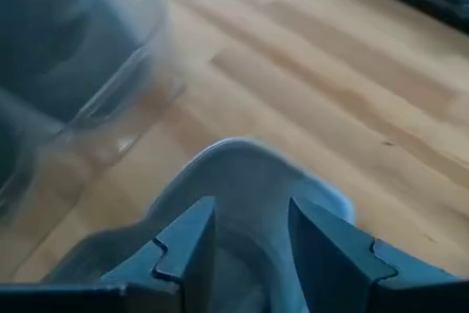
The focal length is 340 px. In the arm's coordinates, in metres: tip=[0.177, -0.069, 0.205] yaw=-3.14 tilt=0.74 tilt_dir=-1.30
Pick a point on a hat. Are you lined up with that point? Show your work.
Hat: at (244, 171)
Going straight down, the gripper lands at: (292, 248)
Offset right in the picture ≈ -0.039 m
Offset up in the picture ≈ 0.068 m
Picture right, in the arm's axes = (cos(yaw), sin(yaw)) = (cos(-3.14), sin(-3.14)) = (-1.000, -0.002)
Picture up, in the arm's axes = (-sin(yaw), cos(yaw)) = (0.002, -1.000)
Move = offset right * picture right + offset up * picture up = -0.039 * (-1.000, -0.002) + 0.068 * (0.002, -1.000) = (0.039, -0.068) m
New position = tip + move = (0.177, -0.069) + (0.039, -0.068) = (0.216, -0.137) m
Length of the move = sqrt(0.039^2 + (-0.068)^2) = 0.078 m
Lined up (within 0.02 m)? 0.078 >= 0.02, so no
